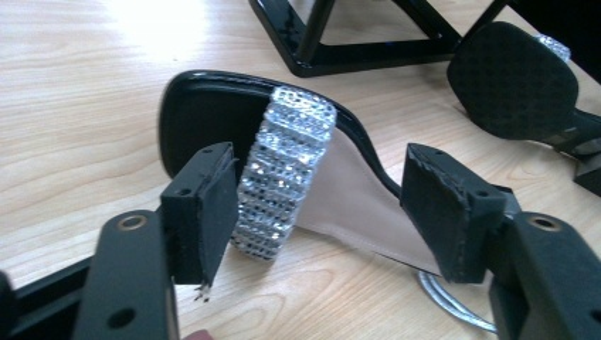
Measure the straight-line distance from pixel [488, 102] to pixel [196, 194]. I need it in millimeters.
around 327 mm
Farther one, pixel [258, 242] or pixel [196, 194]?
pixel [258, 242]
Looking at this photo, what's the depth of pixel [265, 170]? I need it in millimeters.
around 137 mm
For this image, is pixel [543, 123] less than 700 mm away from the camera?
yes
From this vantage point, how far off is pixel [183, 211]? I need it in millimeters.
around 74 mm
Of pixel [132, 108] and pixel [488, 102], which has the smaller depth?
pixel [132, 108]
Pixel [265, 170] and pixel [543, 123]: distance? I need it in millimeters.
around 307 mm
